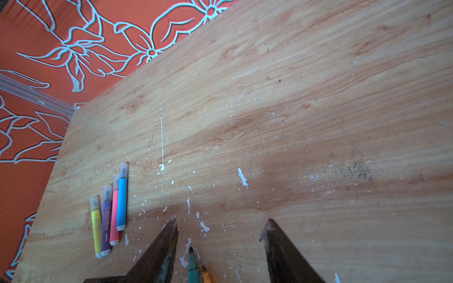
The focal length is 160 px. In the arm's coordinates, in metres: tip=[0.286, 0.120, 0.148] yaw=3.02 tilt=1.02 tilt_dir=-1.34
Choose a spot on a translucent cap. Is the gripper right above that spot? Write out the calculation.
Translucent cap: at (93, 201)
Going straight down, the gripper lands at: (272, 223)
Gap right in the image ≈ -0.409 m
Gap up in the image ≈ 0.046 m
Image right, in the arm's axes = (cos(yaw), sin(yaw)) = (cos(3.02), sin(3.02)) = (-0.993, 0.121)
Image up, in the arm's axes = (-sin(yaw), cos(yaw)) = (-0.121, -0.993)
Move = gap right × image right + gap up × image up = -0.409 × (-0.993, 0.121) + 0.046 × (-0.121, -0.993) = (0.401, -0.095) m
New position = tip + move = (0.286, 0.120) + (0.401, -0.095) = (0.687, 0.025) m
Length of the move = √(0.401² + (-0.095)²) = 0.412 m
Lined up (within 0.02 m)? 0.412 ≥ 0.02, so no
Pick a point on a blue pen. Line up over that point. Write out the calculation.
Blue pen: at (123, 167)
Going straight down, the gripper lands at: (272, 223)
Gap right in the image ≈ -0.324 m
Gap up in the image ≈ 0.111 m
Image right, in the arm's axes = (cos(yaw), sin(yaw)) = (cos(3.02), sin(3.02)) = (-0.993, 0.121)
Image up, in the arm's axes = (-sin(yaw), cos(yaw)) = (-0.121, -0.993)
Move = gap right × image right + gap up × image up = -0.324 × (-0.993, 0.121) + 0.111 × (-0.121, -0.993) = (0.308, -0.149) m
New position = tip + move = (0.286, 0.120) + (0.308, -0.149) = (0.594, -0.029) m
Length of the move = √(0.308² + (-0.149)²) = 0.342 m
Lined up to begin with (within 0.02 m)? 0.342 ≥ 0.02, so no
